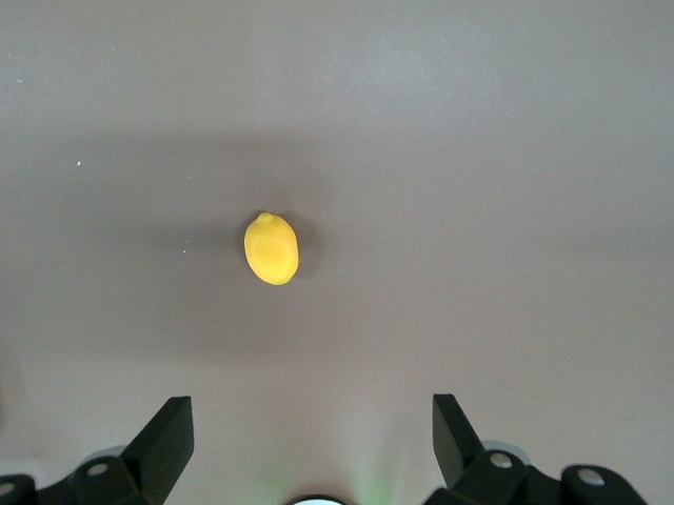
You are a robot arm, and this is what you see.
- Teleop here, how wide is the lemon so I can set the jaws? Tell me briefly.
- About 2.4 inches.
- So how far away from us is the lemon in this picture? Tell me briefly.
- Somewhere near 18.5 inches.
